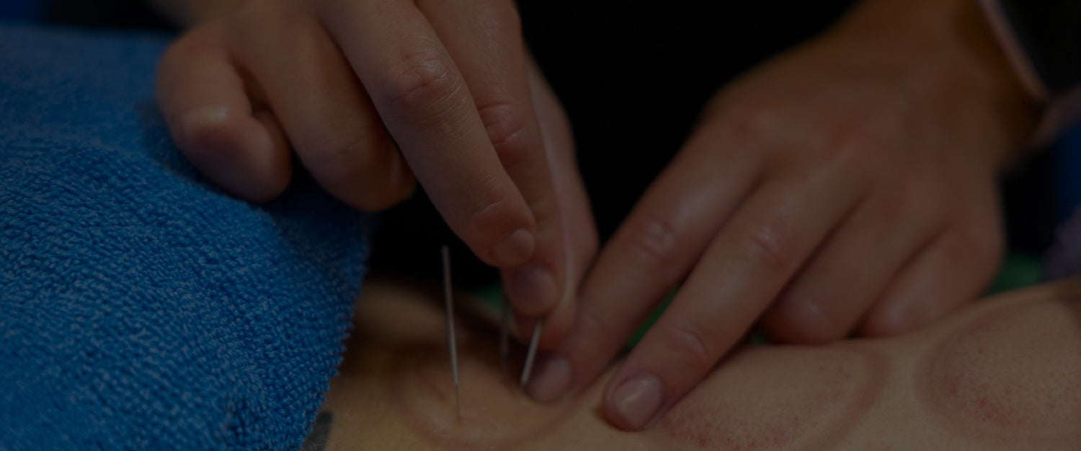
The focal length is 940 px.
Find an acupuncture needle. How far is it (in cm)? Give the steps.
Pixel: (451, 330)
Edge pixels: (445, 245), (460, 418)
Apparent size = √((460 - 445)² + (418 - 245)²) = 174 px
Actual size ≈ 3.9 cm
Depth = focal length · actual size / apparent size = 940 · 3.9 / 174 = 21.1 cm
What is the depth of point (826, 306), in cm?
22.0
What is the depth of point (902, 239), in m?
0.234
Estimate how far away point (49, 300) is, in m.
0.157
